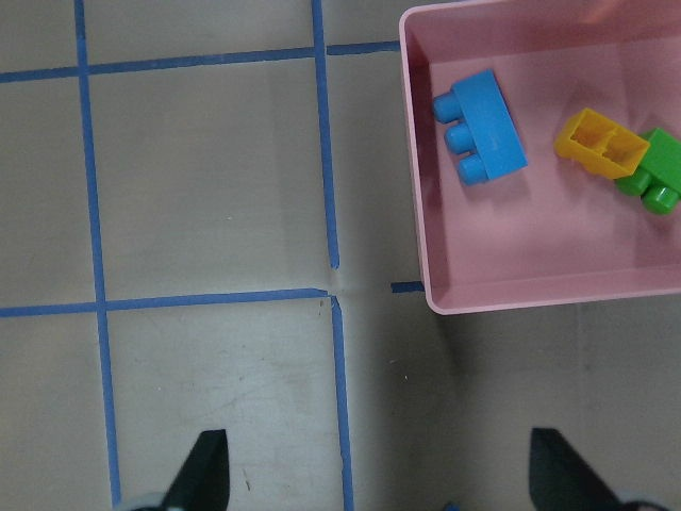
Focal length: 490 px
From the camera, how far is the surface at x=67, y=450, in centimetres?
51.1
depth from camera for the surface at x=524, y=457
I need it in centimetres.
49.4
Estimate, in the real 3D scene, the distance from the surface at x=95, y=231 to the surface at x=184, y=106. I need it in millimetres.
156
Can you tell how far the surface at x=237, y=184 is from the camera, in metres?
0.496
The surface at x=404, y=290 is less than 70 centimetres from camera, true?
Yes.
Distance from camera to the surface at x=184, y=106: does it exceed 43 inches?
No.
